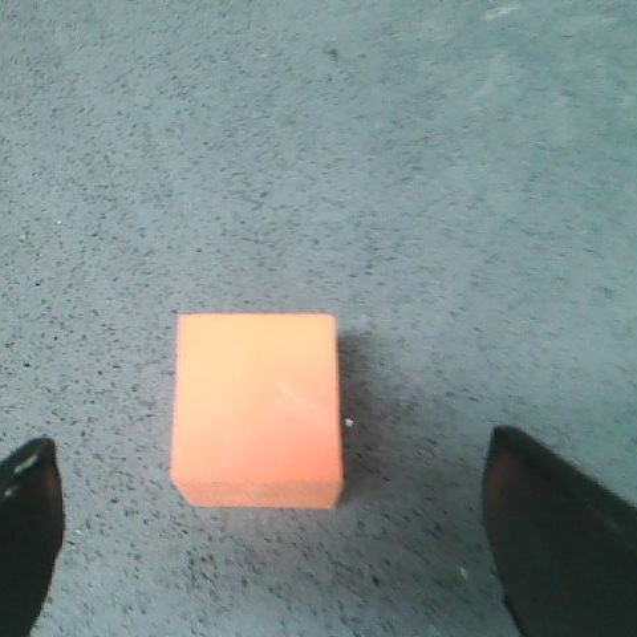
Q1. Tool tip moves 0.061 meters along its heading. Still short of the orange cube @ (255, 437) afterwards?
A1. Yes.

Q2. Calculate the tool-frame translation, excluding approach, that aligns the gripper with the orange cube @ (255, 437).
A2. Left: 0.009 meters and down: 0.053 meters.

